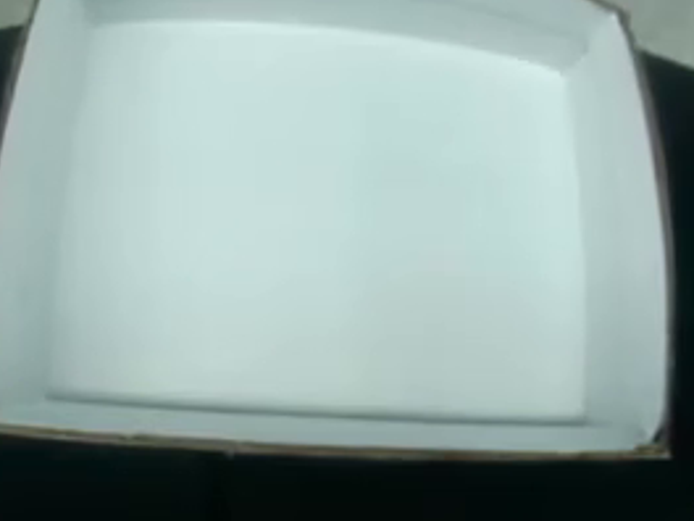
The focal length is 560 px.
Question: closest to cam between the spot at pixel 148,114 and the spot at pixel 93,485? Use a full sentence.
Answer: Out of the spot at pixel 148,114 and the spot at pixel 93,485, closest to the camera is the spot at pixel 93,485.

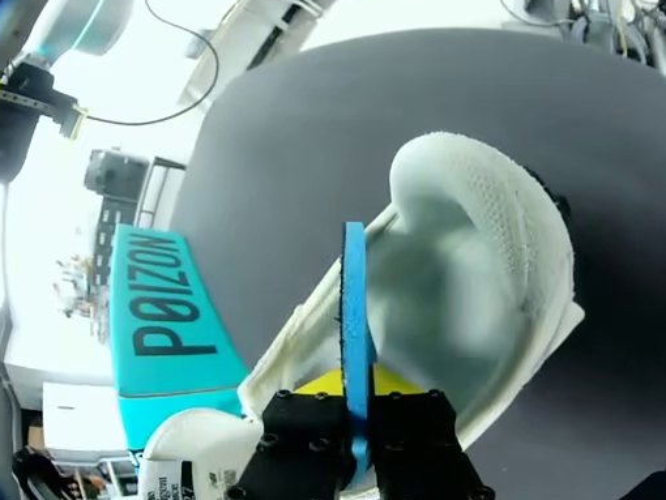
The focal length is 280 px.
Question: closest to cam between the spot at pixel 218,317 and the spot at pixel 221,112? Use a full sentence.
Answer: Out of the spot at pixel 218,317 and the spot at pixel 221,112, closest to the camera is the spot at pixel 218,317.

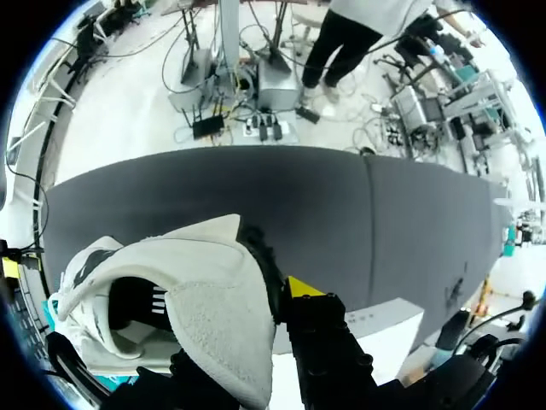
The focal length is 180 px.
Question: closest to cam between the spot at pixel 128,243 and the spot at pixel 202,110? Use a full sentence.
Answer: Out of the spot at pixel 128,243 and the spot at pixel 202,110, closest to the camera is the spot at pixel 128,243.

